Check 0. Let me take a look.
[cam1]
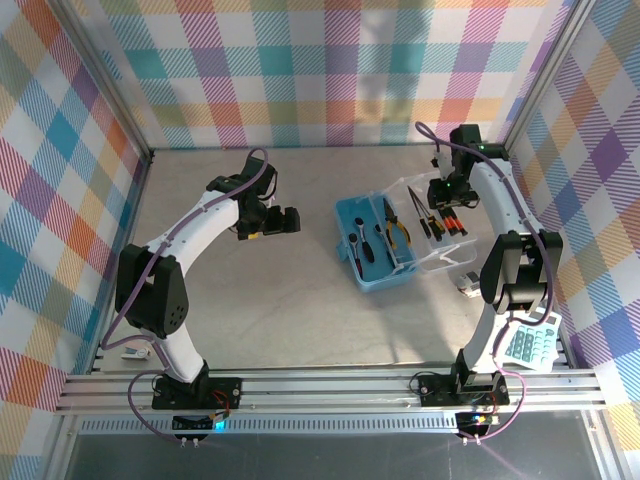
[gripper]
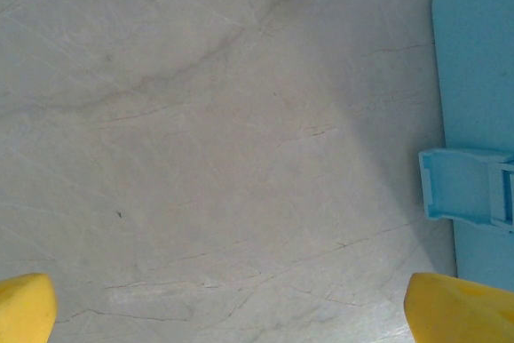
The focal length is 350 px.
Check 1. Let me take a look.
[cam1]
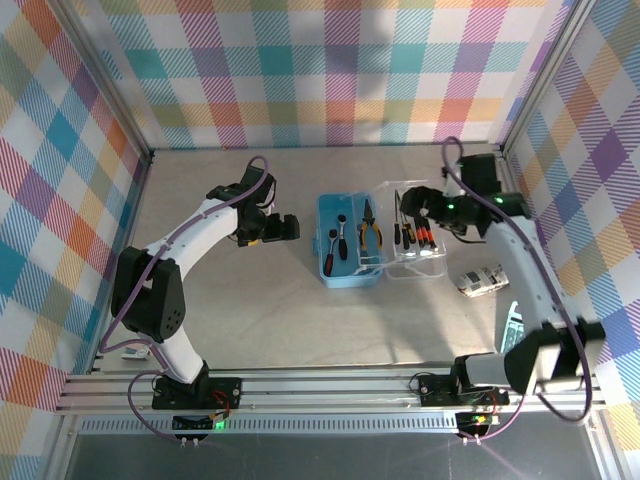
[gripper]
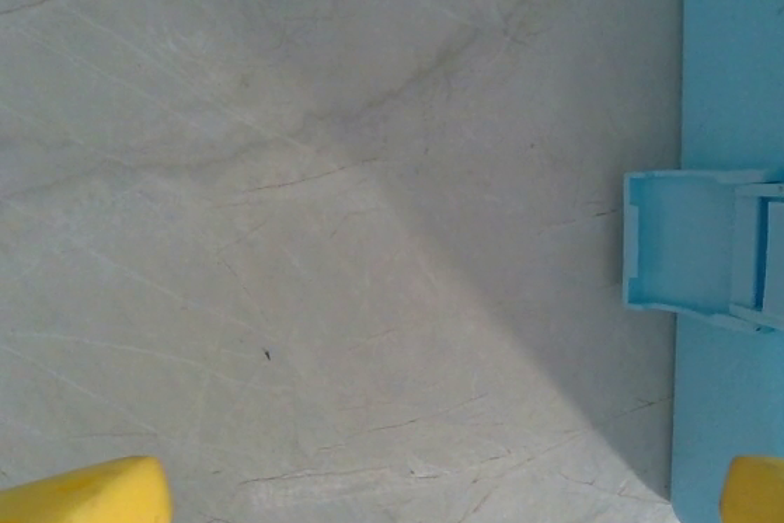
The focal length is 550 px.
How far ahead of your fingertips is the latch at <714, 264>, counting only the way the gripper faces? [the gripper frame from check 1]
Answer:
9 cm.
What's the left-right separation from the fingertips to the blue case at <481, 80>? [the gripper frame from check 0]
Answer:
14 cm right.
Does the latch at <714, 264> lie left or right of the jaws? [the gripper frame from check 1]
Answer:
Right.
